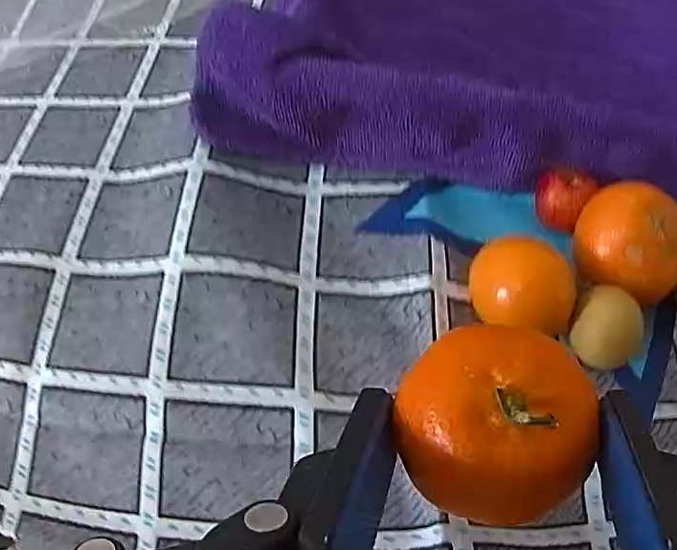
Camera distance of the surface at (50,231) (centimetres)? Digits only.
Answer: 19.3
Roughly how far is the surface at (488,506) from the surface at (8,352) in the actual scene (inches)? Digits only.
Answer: 6.0
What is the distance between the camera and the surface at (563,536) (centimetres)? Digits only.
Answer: 14.1
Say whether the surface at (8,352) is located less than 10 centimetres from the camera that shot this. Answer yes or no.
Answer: no
